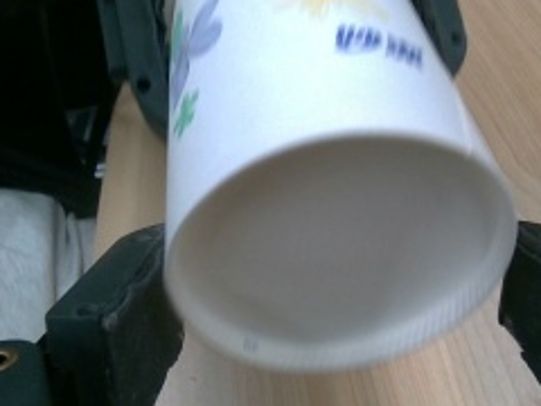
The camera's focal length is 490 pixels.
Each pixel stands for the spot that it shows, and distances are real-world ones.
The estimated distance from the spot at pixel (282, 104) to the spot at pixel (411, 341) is 2 in.
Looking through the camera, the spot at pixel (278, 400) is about 8 in away.
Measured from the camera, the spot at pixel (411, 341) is 4 in away.
